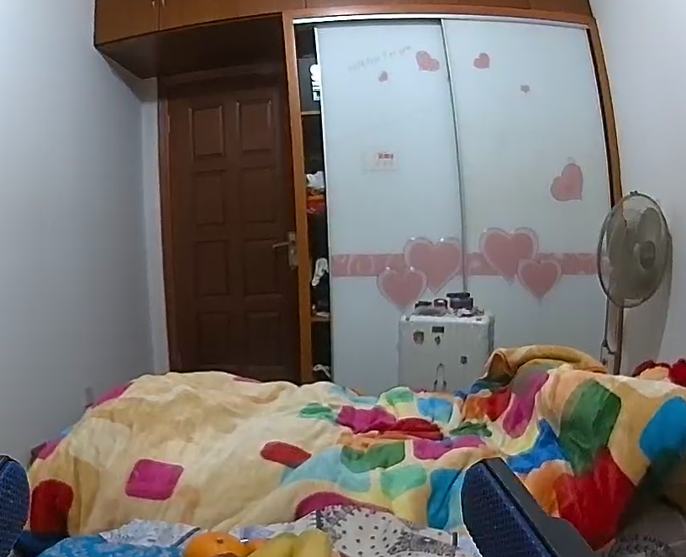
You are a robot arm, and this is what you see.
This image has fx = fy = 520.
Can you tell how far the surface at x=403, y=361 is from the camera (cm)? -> Roughly 198.3 cm.
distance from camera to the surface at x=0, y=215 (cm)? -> Roughly 157.7 cm.
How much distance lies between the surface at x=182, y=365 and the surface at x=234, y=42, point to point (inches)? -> Roughly 74.4 in.
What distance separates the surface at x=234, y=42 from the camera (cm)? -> Roughly 251.7 cm.
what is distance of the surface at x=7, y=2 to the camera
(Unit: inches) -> Roughly 60.7 in.
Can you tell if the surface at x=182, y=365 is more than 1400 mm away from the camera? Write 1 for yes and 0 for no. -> 1
